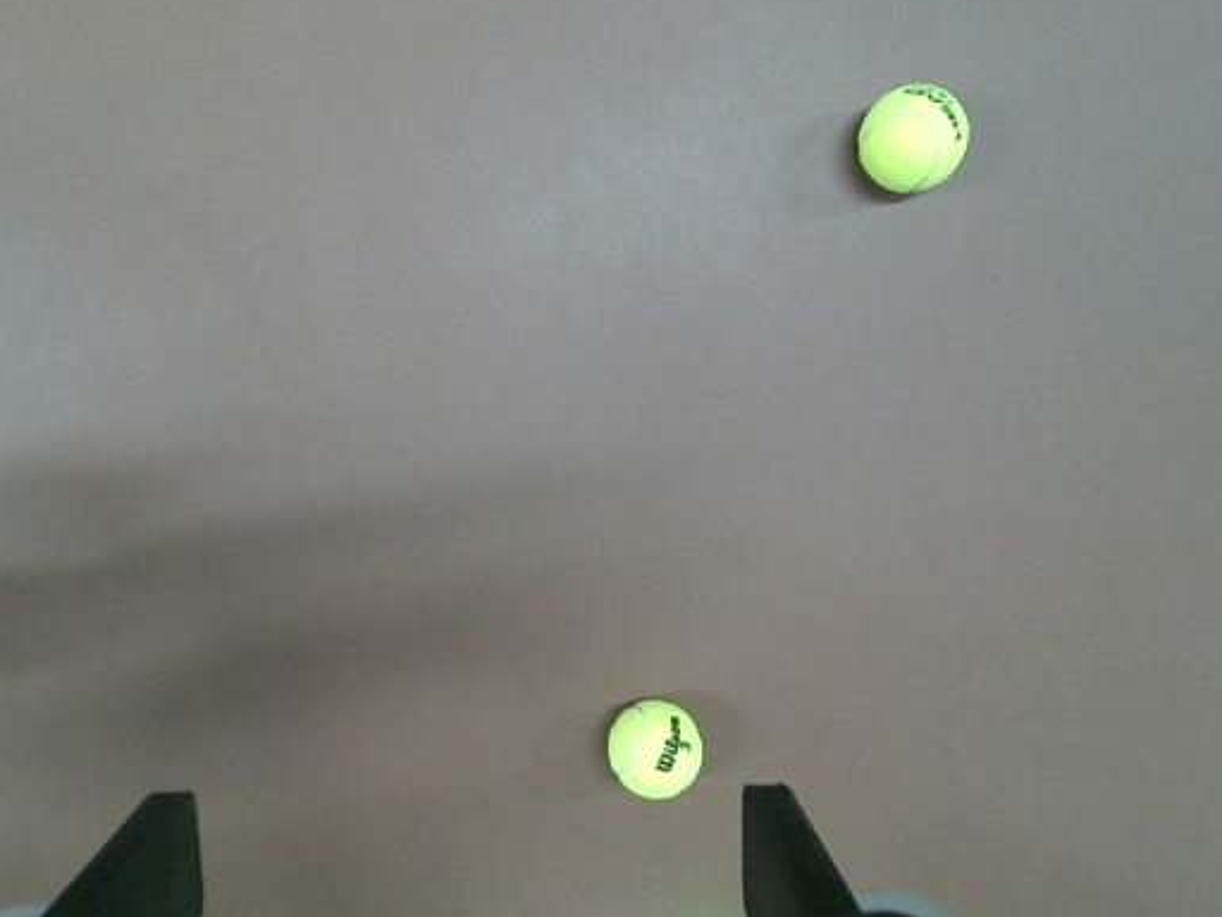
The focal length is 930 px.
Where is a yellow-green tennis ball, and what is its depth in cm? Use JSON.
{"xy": [912, 139], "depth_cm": 57.3}
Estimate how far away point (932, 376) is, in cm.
64.8
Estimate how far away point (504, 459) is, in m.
0.665
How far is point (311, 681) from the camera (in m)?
0.698
